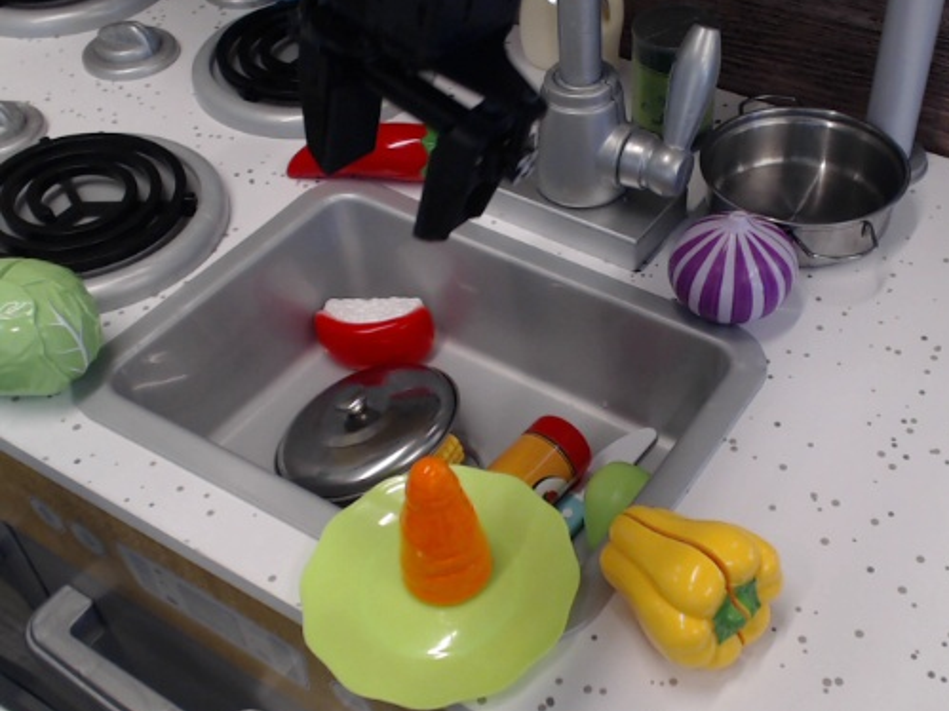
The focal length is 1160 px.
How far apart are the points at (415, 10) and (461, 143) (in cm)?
4.2
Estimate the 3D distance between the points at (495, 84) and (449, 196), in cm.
4.1
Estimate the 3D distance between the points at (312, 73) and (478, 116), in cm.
6.3
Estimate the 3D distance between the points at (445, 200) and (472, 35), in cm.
5.4
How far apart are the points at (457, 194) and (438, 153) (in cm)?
1.5
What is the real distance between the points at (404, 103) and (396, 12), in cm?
3.5
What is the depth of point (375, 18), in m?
0.364
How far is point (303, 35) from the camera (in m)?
0.383
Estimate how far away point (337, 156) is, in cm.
41.9
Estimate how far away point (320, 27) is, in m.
0.386
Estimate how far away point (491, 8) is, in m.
0.373
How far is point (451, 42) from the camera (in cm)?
36.5
